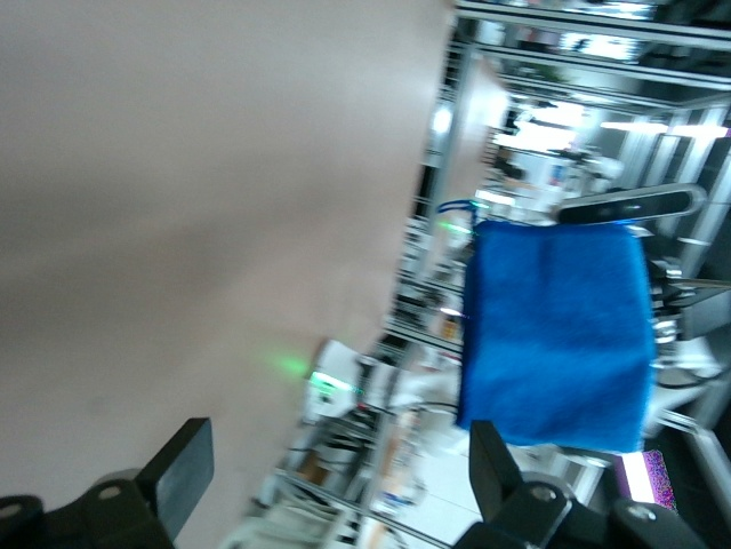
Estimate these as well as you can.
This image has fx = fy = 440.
### Find which of the towel at (553, 332) and the spot at (127, 466) lies farther from the camera. Answer in a sentence.
The farther one is the spot at (127, 466).

### Kindly provide the distance between the spot at (500, 519) and the towel at (553, 332). Roughly is fine. Tell me briefly.
Looks like 18 cm.

### ok so the spot at (517, 476) and the spot at (641, 328), which one is further away from the camera in this shot
Answer in a sentence.
That's the spot at (641, 328).

### Of the spot at (500, 519) and the spot at (600, 413), which has the smaller depth? Answer in a sentence.
The spot at (500, 519) sits closer.

